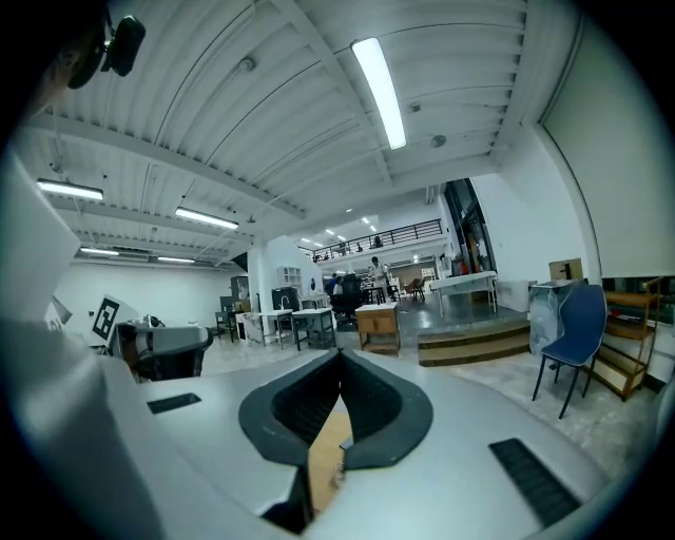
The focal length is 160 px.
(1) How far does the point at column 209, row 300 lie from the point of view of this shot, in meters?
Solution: It's 4.560 m away.
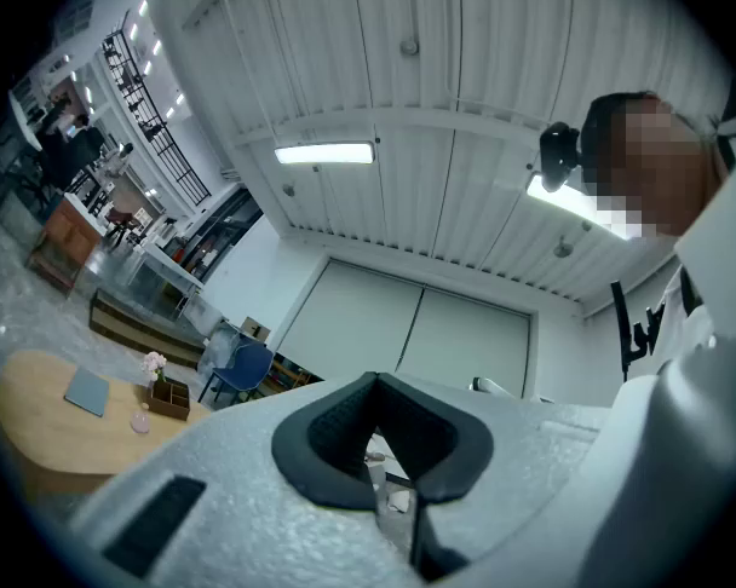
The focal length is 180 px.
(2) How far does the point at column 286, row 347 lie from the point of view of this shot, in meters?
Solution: It's 2.608 m away.
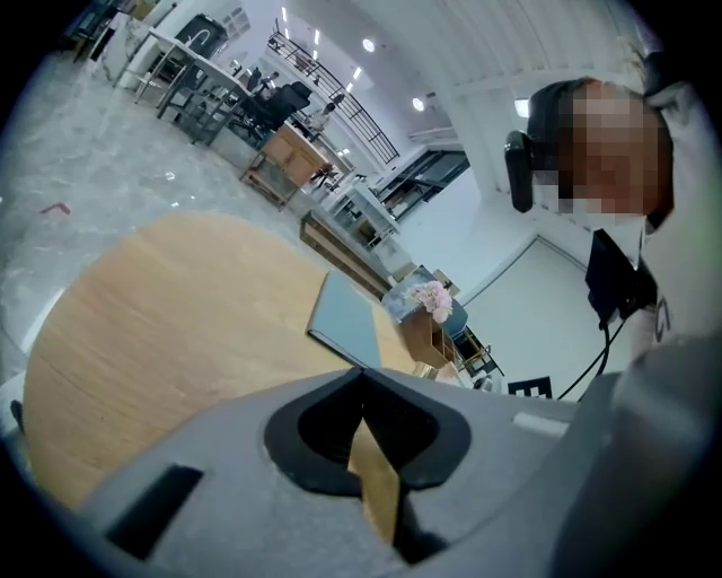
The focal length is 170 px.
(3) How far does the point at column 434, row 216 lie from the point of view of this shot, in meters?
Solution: It's 3.363 m away.
